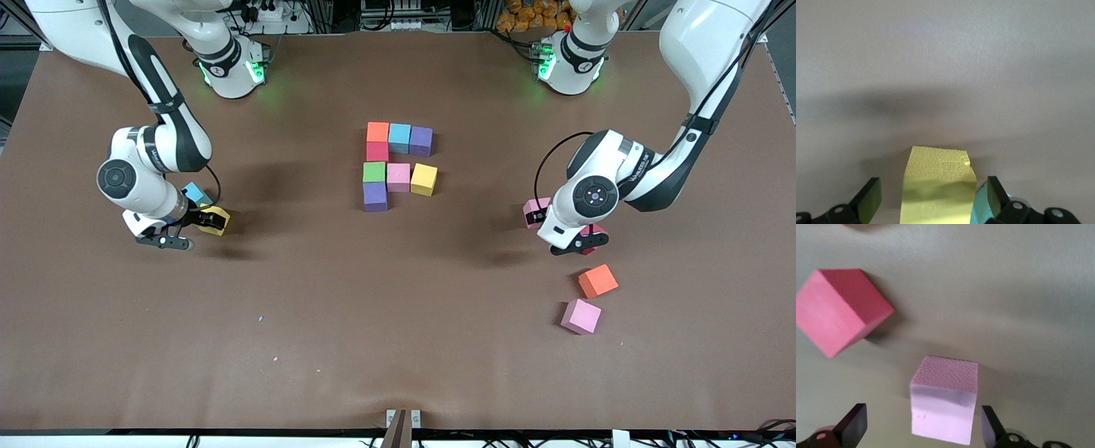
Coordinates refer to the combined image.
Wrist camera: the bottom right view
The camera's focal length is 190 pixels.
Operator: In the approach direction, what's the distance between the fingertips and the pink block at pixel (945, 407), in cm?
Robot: That'd be 1.4 centimeters.
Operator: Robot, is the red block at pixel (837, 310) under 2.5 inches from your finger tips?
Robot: No.
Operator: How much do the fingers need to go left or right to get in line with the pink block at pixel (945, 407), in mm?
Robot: About 18 millimeters right, I think.
